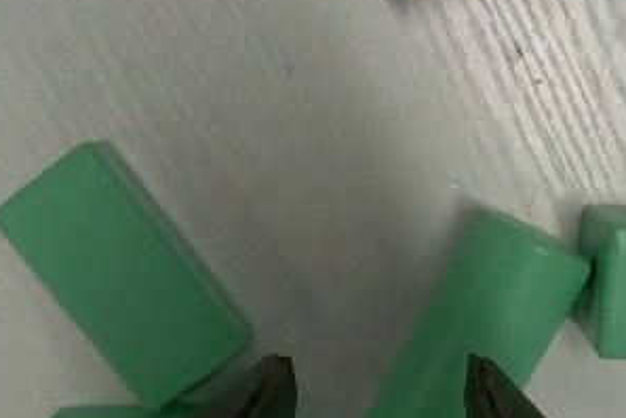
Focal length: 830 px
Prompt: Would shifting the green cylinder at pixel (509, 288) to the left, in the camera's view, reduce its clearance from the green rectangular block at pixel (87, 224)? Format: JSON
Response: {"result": "yes"}

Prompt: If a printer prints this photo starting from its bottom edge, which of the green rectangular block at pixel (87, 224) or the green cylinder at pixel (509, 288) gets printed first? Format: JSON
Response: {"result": "the green cylinder"}

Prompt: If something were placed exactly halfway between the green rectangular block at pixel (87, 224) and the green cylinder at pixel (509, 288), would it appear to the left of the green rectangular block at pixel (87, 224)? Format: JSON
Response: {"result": "no"}

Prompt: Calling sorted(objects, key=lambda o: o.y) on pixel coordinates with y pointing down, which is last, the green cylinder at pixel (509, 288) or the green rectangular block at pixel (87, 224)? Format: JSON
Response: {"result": "the green cylinder"}

